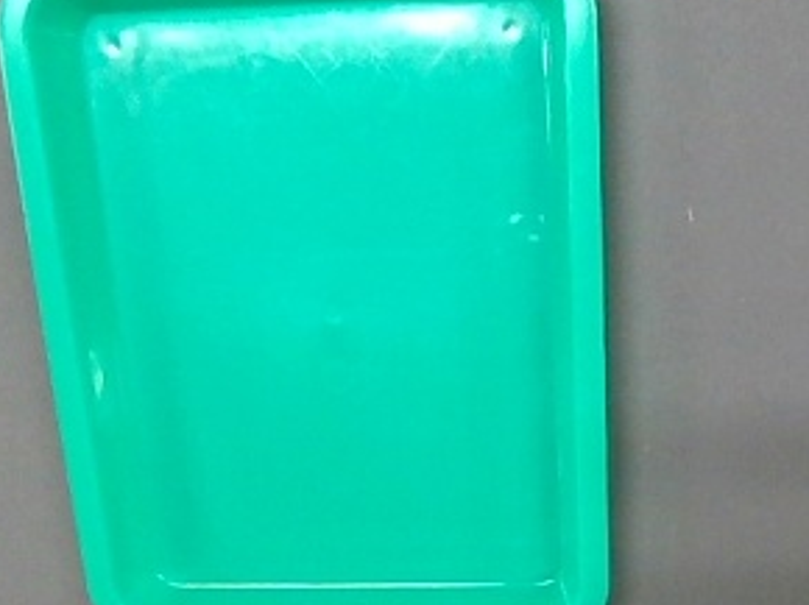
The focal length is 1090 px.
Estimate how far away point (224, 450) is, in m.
0.549
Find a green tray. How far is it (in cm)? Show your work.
Pixel: (311, 154)
Edges: (39, 306), (602, 285)
Size in pixels = √((602 - 39)² + (306 - 285)²) = 563 px
Actual size ≈ 26.4 cm
Distance from the camera = focal length × actual size / size in pixels = 1090 × 26.4 / 563 = 51.1 cm
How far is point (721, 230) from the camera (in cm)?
50.3
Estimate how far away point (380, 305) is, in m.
0.523
